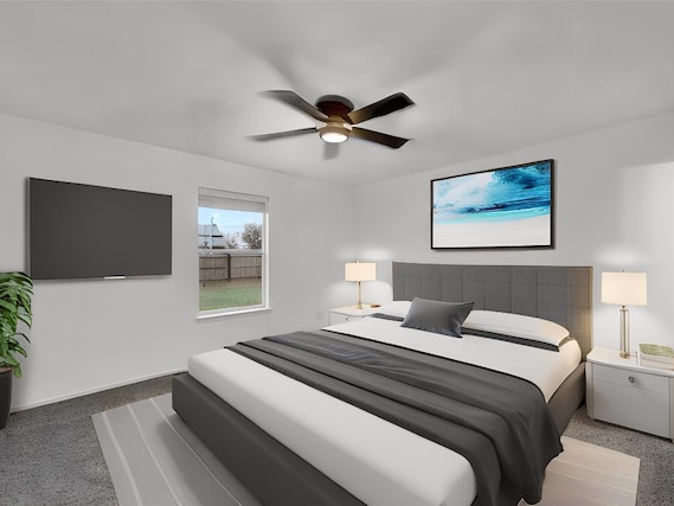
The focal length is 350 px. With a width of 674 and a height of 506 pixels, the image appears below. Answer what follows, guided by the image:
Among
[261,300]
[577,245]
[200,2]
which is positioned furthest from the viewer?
[261,300]

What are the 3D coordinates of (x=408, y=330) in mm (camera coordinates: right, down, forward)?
(692, 750, 3387)

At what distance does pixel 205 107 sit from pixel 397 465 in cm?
267

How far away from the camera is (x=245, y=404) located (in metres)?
2.06

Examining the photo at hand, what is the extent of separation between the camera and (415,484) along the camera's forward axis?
1266mm

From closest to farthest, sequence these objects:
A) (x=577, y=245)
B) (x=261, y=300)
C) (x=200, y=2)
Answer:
(x=200, y=2), (x=577, y=245), (x=261, y=300)

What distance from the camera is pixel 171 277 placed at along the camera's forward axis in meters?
3.77

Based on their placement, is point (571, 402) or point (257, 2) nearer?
point (257, 2)

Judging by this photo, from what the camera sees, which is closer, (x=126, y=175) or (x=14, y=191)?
(x=14, y=191)

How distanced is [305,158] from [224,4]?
2385 millimetres

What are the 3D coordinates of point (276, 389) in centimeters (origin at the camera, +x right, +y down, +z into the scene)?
(-36, 81, 207)

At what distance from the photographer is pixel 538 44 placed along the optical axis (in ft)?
6.23

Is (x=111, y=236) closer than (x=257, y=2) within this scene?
No

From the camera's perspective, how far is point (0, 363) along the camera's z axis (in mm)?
2737

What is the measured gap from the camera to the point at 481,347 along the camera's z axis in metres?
2.80

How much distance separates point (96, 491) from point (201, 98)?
256 centimetres

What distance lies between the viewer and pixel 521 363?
2.43 metres

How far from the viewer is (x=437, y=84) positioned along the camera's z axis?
7.60 ft

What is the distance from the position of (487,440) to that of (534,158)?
9.86 feet

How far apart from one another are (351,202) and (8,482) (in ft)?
15.2

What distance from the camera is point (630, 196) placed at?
2.99 meters

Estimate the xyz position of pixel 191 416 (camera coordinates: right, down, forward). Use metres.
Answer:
(-1.05, 1.18, 2.51)

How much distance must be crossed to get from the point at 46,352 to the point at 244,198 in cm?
247
